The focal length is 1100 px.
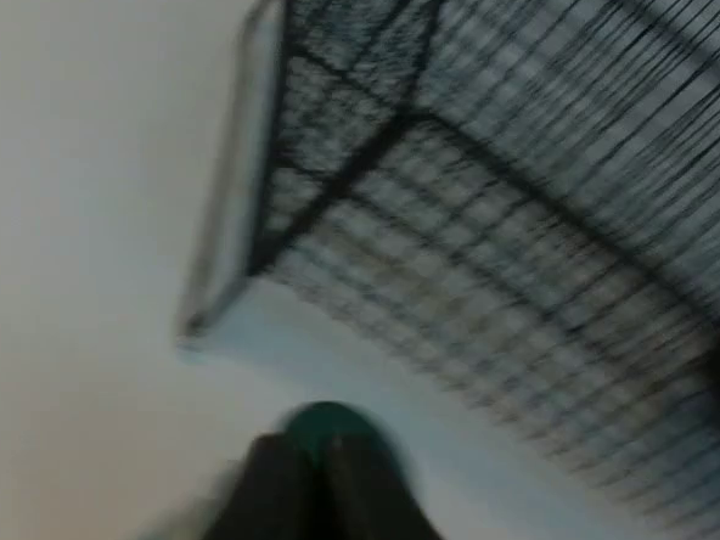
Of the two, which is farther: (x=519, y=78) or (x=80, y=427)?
(x=519, y=78)

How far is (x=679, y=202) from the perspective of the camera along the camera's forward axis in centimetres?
67.0

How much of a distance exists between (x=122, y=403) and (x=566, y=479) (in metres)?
0.29

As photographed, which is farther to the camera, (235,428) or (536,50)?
(536,50)

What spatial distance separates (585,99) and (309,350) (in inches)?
10.36

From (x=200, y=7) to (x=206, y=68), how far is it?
0.05m

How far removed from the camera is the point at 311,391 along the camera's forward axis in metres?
0.44

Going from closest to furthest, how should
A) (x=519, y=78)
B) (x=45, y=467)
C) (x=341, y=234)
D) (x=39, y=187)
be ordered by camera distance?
(x=45, y=467)
(x=39, y=187)
(x=341, y=234)
(x=519, y=78)

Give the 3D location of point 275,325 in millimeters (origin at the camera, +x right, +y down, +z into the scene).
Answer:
(-34, 22, 442)

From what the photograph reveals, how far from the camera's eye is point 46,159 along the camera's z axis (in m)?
0.38

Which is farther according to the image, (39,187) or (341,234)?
(341,234)

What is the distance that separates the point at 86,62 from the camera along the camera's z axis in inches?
16.94

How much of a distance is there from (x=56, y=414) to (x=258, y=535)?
0.803ft

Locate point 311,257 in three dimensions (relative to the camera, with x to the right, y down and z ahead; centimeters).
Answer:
(-2.2, -0.6, 49.0)

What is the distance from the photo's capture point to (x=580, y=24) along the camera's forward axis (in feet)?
1.98

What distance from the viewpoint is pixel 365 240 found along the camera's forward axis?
545 mm

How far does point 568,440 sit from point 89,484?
32.1 cm

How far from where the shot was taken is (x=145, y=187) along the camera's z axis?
1.367ft

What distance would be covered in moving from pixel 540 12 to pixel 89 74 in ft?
0.89

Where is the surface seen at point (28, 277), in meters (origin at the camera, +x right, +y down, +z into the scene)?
(-0.104, 0.003, 0.340)

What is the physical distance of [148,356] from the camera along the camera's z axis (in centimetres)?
36.9

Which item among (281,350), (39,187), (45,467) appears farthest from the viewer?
(281,350)

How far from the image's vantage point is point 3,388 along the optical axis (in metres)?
0.31
